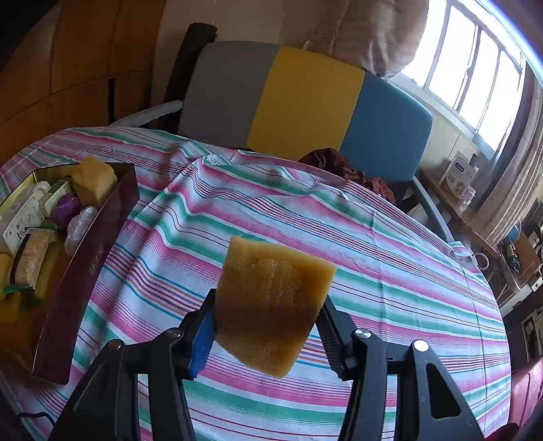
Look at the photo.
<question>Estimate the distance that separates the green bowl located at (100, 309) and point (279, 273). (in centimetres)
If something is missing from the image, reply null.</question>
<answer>null</answer>
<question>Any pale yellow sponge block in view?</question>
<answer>yep</answer>
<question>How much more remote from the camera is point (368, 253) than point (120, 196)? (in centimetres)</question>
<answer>10.1 centimetres</answer>
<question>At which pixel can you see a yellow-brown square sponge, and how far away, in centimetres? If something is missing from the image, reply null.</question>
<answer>(271, 301), 9.8 centimetres</answer>
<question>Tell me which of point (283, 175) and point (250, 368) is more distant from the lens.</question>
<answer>point (283, 175)</answer>
